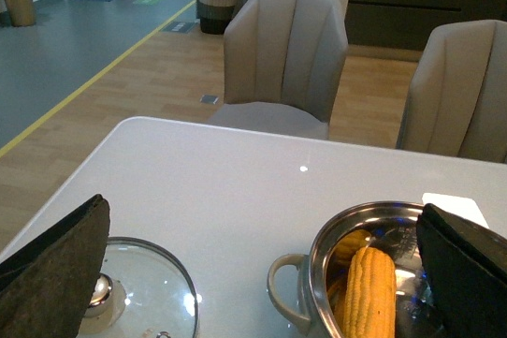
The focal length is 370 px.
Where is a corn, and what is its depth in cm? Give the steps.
Position in the image: (370, 298)
Edges: (345, 298), (395, 300)
Size in pixels = √((395 − 345)² + (300 − 298)²) = 50 px
Physical size ≈ 4.7 cm
Distance = focal length × physical size ÷ size in pixels = 370 × 4.7 ÷ 50 = 34.8 cm
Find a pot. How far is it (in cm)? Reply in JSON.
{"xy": [387, 223], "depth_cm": 41.4}
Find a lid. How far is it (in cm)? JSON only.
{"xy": [150, 315], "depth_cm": 44.0}
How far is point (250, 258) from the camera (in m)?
0.536
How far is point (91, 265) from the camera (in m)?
0.088
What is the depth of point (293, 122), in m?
1.489
